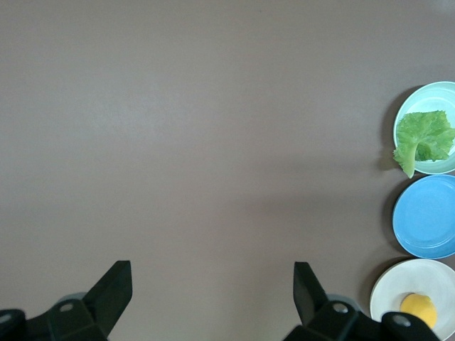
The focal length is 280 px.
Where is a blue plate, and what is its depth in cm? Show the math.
Position in the image: (424, 212)
Opposite edges: (423, 177), (423, 257)
Size in pixels = 257 − 177 = 80 px
Actual size ≈ 19.1 cm
Depth = focal length × actual size / size in pixels = 280 × 19.1 / 80 = 66.8 cm
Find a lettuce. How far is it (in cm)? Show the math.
Position in the image: (425, 134)
Opposite edges: (408, 113), (433, 161)
Size in pixels = √((433 − 408)² + (161 − 113)²) = 54 px
Actual size ≈ 11.8 cm
Depth = focal length × actual size / size in pixels = 280 × 11.8 / 54 = 61.2 cm
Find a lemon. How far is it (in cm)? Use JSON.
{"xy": [416, 305], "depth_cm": 64.5}
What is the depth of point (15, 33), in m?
0.58
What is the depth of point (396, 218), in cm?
62.9
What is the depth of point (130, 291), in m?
0.15
